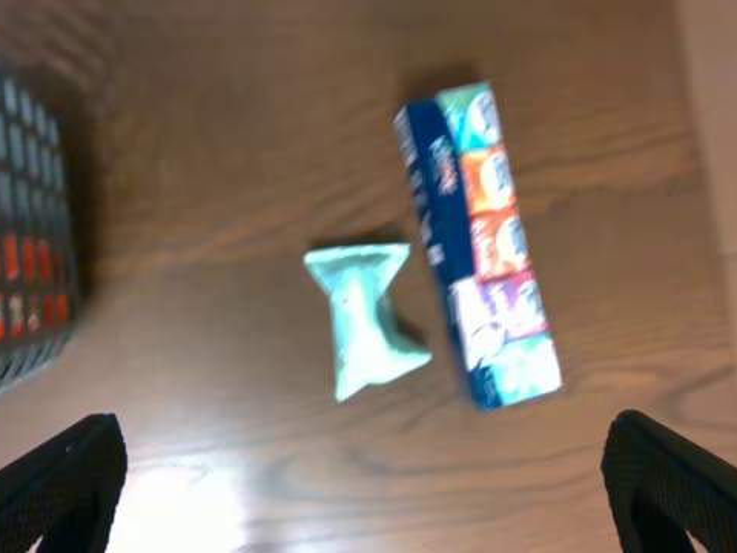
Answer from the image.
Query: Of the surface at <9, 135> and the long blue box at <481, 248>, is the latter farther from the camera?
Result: Yes.
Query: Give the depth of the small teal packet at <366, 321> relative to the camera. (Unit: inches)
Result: 16.2 in.
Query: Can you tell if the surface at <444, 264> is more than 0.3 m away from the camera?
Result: Yes.
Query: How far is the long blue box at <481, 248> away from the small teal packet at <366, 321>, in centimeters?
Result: 11.2 cm.
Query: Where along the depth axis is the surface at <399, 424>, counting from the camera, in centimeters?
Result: 45.4 cm.
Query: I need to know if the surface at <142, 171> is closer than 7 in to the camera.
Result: No.
